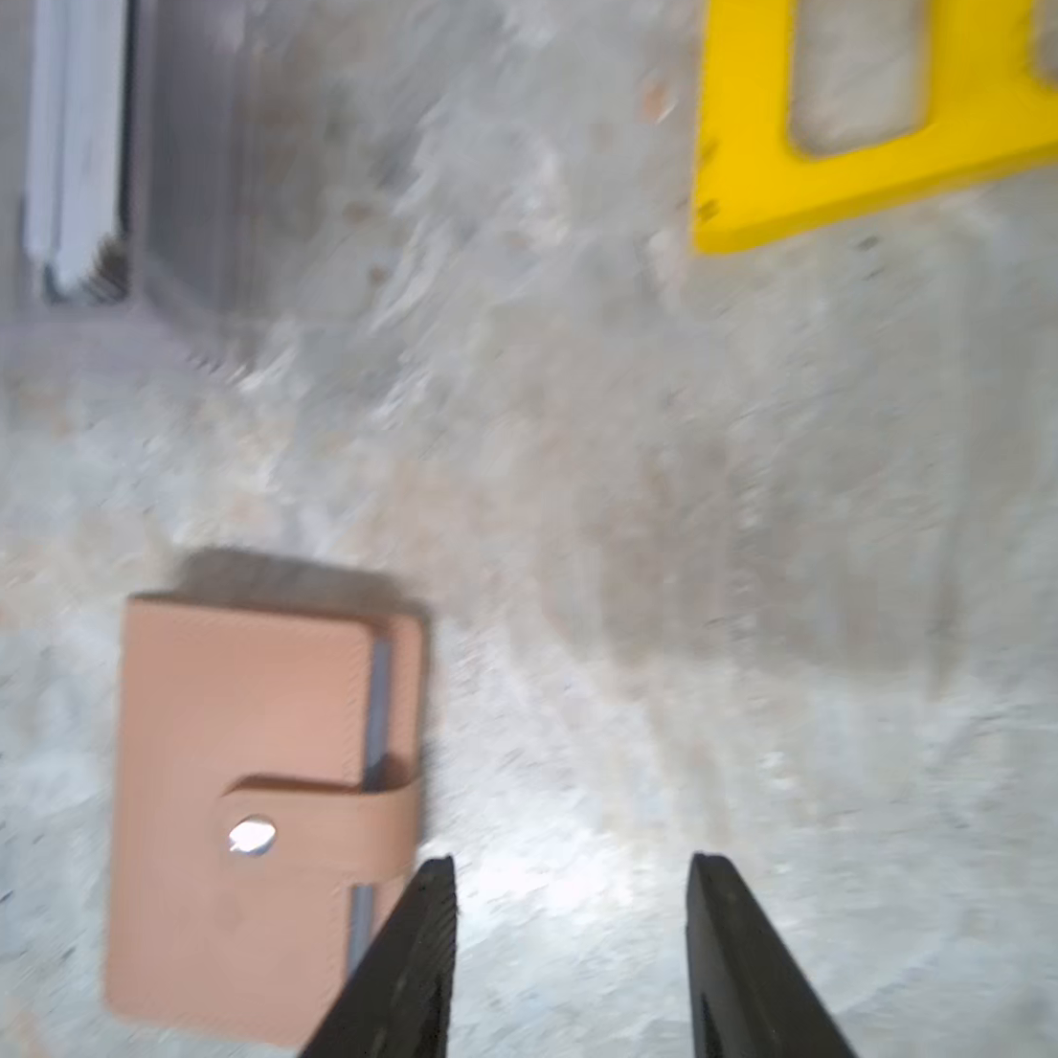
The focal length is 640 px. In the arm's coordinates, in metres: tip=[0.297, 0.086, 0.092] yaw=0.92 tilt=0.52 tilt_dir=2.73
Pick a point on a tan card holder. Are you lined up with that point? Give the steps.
Tan card holder: at (254, 692)
Spot straight below the gripper: (606, 738)
Error right in the image ≈ -0.095 m
Error up in the image ≈ 0.012 m
Image right, in the arm's axes = (cos(yaw), sin(yaw)) = (cos(0.92), sin(0.92)) = (0.606, 0.796)
Image up, in the arm's axes = (-sin(yaw), cos(yaw)) = (-0.796, 0.606)
Move = error right × image right + error up × image up = -0.095 × (0.606, 0.796) + 0.012 × (-0.796, 0.606) = (-0.067, -0.068) m
Target = tip + move = (0.297, 0.086) + (-0.067, -0.068) = (0.230, 0.018) m
Distance to move = √((-0.067)² + (-0.068)²) = 0.095 m
Lined up (within 0.02 m)? 0.095 ≥ 0.02, so no
